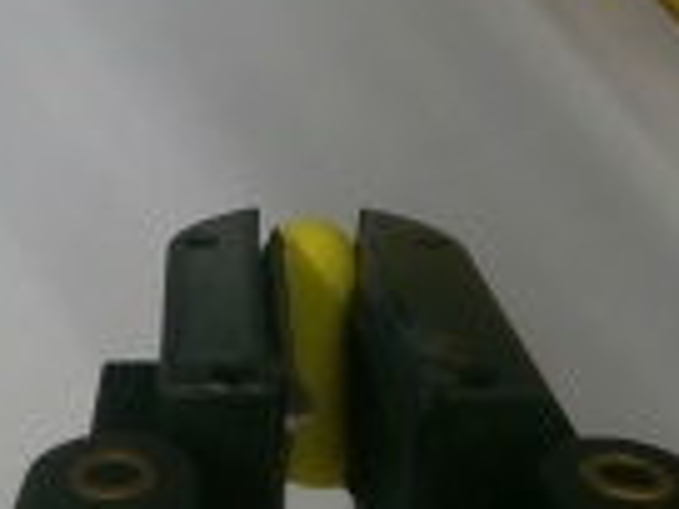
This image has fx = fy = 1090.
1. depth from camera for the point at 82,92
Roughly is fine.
279 millimeters
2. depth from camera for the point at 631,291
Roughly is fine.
273 millimeters
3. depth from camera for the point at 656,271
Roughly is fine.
274 millimeters
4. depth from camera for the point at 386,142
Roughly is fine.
280 millimeters
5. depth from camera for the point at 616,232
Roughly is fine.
277 millimeters
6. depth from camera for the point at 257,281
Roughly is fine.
95 millimeters
